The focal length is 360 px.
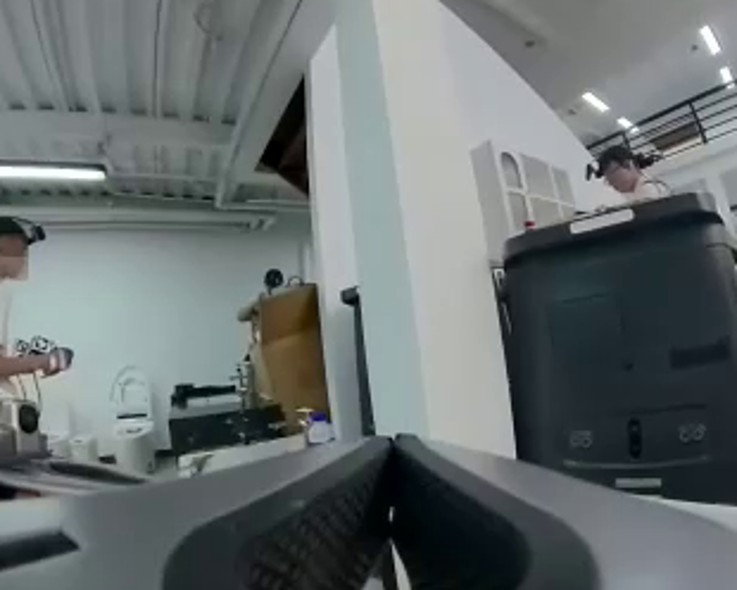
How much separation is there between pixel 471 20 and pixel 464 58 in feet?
10.435

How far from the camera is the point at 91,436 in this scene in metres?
2.947

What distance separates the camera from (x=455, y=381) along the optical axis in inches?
27.54

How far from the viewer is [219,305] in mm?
3954

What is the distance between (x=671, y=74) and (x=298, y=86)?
5601mm

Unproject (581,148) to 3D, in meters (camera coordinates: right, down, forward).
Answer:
(2.164, -1.477, 3.102)

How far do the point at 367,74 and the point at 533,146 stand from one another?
230.6 centimetres

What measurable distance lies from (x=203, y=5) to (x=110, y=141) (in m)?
1.403

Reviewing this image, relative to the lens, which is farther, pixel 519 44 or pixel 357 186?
pixel 519 44

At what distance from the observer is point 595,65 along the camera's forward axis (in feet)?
14.060

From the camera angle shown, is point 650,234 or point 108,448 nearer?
point 650,234

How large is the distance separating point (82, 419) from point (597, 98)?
8.373 metres

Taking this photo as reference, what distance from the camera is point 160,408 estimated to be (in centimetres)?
356.8

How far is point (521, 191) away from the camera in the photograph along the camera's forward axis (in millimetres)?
2047

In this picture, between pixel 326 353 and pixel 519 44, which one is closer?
pixel 326 353

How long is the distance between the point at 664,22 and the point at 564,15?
154.8 centimetres

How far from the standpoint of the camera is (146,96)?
218.7cm

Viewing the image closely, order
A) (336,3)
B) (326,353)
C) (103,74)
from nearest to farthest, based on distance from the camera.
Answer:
(336,3)
(326,353)
(103,74)

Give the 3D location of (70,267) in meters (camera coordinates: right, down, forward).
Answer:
(-3.279, -0.233, 3.377)

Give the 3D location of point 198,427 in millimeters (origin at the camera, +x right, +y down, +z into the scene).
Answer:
(-764, 596, 1523)

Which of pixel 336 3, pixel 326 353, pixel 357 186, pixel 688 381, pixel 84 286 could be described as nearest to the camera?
pixel 688 381

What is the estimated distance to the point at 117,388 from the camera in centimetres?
341.1

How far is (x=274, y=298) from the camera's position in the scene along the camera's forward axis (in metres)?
1.703
